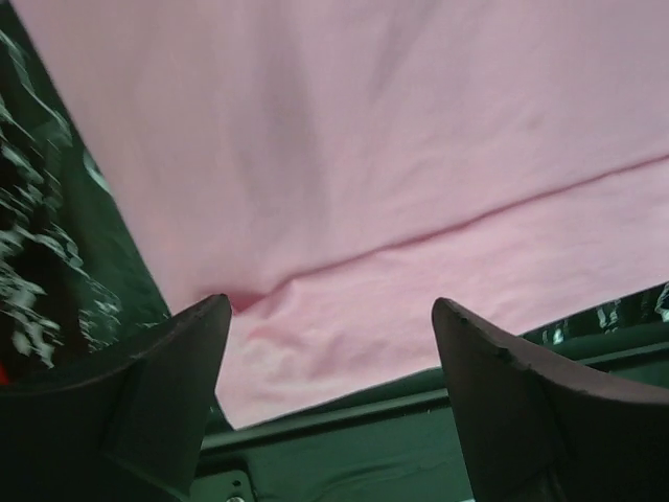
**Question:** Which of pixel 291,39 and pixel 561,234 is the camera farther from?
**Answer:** pixel 561,234

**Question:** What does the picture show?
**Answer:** A close view of pink fabric with a fold across it, lying on a dark green and black surface with pale vein-like markings, seen between gripper fingers.

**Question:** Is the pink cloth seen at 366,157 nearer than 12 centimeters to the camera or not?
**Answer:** no

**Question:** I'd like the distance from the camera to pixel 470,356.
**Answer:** about 11.3 centimeters

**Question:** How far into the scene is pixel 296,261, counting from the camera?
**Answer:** about 27.2 centimeters

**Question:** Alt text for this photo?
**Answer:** A pink cloth lies on a dark surface, with two dark gripper fingers in front of it.

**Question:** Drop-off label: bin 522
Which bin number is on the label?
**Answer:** The label says bin 522.

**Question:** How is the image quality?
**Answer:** Dim and somewhat blurry.

